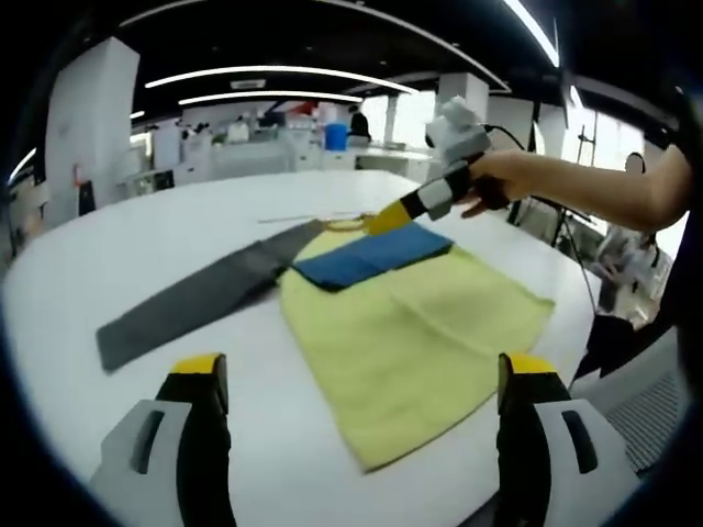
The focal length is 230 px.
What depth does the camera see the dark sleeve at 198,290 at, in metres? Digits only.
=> 0.263
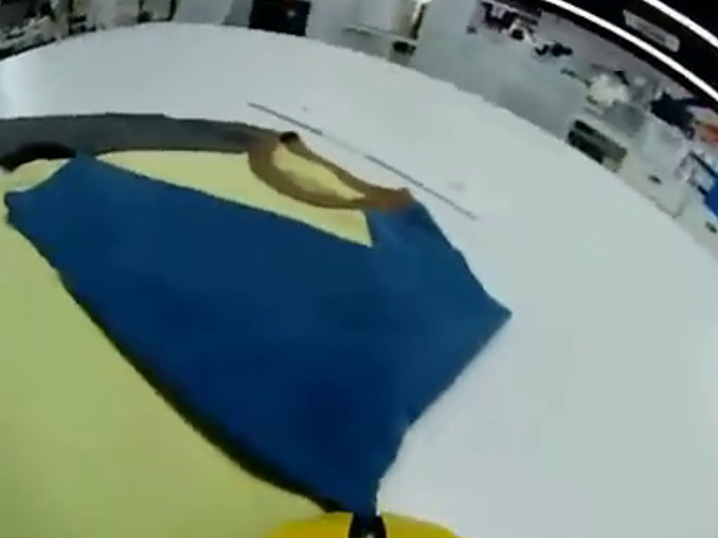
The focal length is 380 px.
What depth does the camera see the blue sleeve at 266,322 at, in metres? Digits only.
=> 0.162
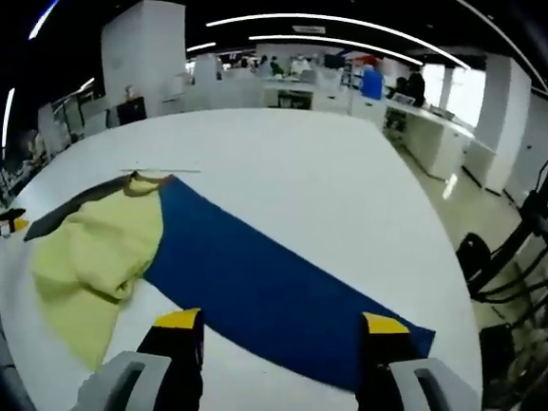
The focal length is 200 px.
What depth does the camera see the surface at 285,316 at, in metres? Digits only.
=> 0.160
